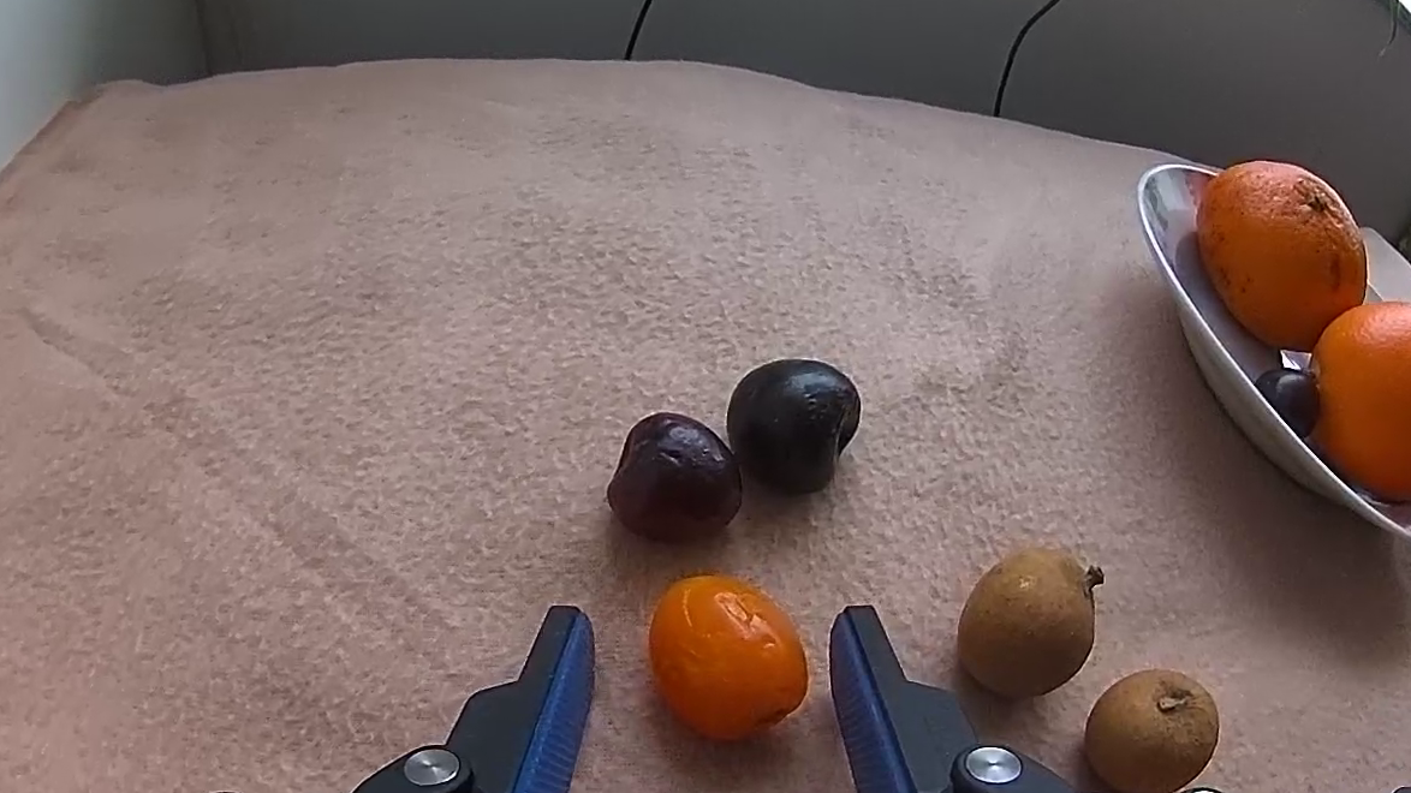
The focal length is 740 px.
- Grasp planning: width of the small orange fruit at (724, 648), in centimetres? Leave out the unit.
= 2.4
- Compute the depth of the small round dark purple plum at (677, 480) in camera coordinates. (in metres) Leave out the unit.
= 0.131
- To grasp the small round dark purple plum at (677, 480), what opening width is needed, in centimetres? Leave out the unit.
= 2.4
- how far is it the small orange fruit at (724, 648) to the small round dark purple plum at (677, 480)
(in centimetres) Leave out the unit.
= 3.3
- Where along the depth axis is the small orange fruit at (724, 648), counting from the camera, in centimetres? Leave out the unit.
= 11.0
